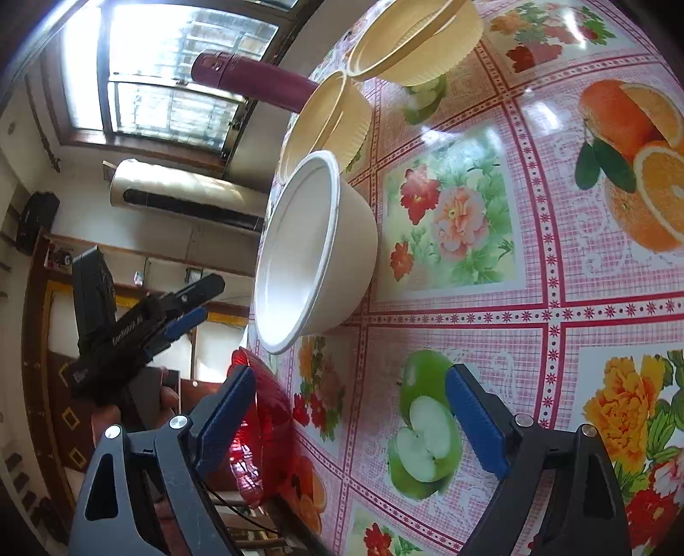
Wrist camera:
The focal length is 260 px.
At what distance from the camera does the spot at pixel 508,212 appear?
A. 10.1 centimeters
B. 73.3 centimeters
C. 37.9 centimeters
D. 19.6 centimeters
A
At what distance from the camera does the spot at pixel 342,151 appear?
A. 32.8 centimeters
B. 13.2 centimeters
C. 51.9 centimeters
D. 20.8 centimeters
D
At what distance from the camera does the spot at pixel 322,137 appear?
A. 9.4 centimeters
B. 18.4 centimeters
B
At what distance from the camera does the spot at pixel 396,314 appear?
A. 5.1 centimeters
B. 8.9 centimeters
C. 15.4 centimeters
C
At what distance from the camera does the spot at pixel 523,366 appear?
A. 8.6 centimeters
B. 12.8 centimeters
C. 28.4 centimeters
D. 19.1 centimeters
A
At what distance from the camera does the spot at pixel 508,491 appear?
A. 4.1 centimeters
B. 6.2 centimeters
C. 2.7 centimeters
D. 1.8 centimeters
A
